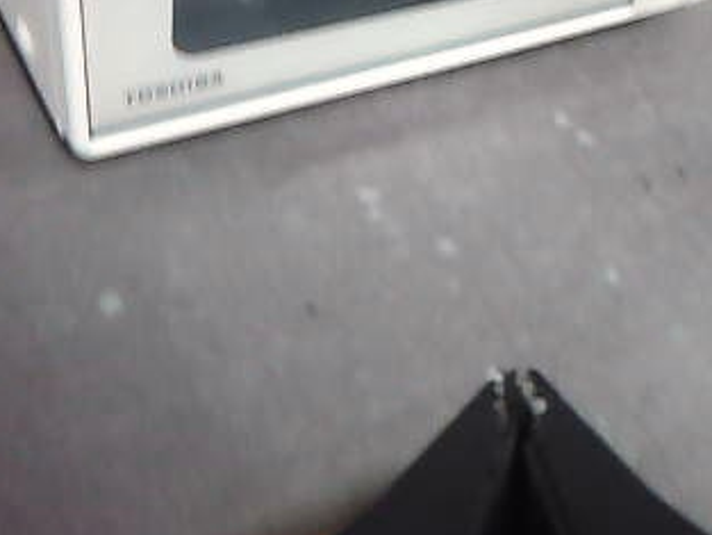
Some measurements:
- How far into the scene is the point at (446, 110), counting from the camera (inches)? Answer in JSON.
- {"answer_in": 21}
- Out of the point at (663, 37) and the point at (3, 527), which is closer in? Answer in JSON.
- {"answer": "point at (3, 527)"}
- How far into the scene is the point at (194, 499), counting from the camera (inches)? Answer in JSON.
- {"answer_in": 16}
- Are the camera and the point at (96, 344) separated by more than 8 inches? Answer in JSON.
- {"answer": true}
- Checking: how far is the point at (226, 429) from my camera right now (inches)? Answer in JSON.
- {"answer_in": 16}
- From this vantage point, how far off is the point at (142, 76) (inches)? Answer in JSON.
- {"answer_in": 17}
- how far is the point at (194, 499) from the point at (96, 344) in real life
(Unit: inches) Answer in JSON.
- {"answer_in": 3}
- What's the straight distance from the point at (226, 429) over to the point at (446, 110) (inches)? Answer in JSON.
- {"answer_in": 8}
